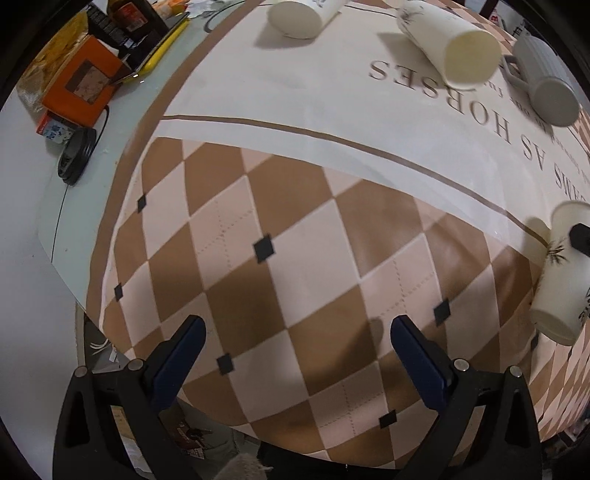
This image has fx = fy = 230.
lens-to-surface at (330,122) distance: 14.2 centimeters.
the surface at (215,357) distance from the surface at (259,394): 4.1 centimeters.
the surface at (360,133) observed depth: 13.8 centimeters.
